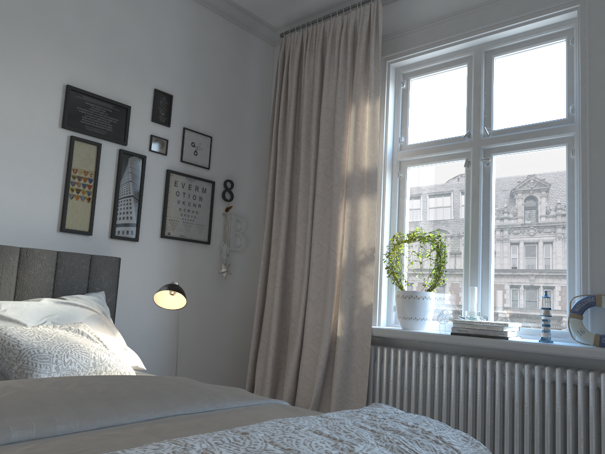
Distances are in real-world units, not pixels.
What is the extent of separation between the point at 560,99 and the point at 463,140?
519 millimetres

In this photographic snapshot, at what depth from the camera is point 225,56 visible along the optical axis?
140 inches

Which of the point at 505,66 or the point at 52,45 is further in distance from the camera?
the point at 505,66

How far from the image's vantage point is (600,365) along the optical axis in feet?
7.50

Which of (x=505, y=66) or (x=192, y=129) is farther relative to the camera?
(x=192, y=129)

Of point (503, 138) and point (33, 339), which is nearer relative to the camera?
point (33, 339)

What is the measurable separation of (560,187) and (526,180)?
17 centimetres

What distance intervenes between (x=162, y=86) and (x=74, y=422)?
7.78 ft

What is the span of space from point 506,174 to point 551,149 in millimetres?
249

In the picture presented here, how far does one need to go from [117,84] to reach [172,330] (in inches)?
57.2

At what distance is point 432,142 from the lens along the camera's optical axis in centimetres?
307

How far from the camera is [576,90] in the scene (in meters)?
2.56

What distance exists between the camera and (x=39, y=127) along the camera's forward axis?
2.61 m

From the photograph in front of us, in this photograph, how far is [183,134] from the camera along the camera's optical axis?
3.26m

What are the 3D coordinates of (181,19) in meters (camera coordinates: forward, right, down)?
(3.29, -0.76, -1.37)

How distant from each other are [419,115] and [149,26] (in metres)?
1.70

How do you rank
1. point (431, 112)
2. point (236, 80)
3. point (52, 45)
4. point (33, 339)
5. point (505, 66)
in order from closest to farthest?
point (33, 339) < point (52, 45) < point (505, 66) < point (431, 112) < point (236, 80)

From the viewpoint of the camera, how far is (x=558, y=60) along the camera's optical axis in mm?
2684

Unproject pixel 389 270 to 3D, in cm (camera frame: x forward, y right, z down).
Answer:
(302, 50, 19)

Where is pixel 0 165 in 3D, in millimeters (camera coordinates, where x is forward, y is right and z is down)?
(2467, -1423, -333)

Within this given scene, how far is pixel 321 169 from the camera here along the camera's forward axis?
3.13 metres

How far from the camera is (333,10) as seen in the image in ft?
11.4

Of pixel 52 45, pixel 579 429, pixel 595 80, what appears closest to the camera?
pixel 579 429
